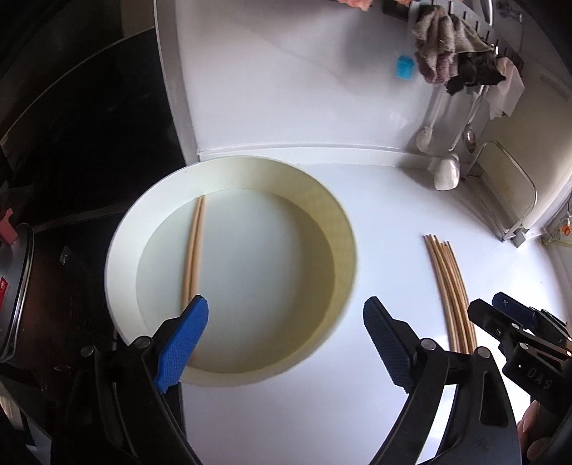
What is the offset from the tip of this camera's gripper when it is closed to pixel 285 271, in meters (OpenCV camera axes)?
(0.000, 0.004, 0.128)

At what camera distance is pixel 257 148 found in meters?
0.38

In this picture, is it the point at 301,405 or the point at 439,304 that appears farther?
the point at 439,304

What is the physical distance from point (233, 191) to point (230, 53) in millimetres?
228

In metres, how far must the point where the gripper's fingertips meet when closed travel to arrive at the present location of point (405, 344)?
0.08

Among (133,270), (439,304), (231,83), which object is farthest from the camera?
(231,83)

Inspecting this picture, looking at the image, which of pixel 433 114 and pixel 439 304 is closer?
pixel 439 304

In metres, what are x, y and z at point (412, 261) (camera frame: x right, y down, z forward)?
(0.197, 0.035, 0.300)

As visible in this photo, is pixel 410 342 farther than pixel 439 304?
No

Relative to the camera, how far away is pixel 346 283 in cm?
21.5

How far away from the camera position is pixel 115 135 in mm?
228

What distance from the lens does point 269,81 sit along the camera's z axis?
28.7 centimetres

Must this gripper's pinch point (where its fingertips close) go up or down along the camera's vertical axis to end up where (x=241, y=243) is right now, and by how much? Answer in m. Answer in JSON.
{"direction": "up", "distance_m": 0.029}

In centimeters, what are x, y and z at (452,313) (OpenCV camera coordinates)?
(24.8, 11.1, 24.4)

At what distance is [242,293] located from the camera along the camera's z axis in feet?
0.79

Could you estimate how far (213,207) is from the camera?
309mm

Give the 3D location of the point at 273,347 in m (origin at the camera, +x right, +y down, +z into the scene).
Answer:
(-0.012, 0.111, 0.206)

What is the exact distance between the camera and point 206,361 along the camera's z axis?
0.19 meters

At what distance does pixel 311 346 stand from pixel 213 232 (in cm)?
19.5

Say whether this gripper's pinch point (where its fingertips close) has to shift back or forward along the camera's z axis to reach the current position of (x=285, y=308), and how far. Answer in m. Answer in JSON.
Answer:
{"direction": "forward", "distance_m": 0.102}

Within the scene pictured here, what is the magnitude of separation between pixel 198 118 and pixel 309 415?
461 millimetres

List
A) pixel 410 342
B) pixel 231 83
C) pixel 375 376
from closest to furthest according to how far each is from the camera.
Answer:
pixel 410 342 < pixel 375 376 < pixel 231 83

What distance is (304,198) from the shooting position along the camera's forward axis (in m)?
0.30

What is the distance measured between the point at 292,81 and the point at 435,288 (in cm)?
39.8

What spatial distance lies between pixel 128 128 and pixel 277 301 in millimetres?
316

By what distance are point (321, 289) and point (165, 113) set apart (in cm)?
30.6

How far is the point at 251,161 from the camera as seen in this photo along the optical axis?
0.977 feet
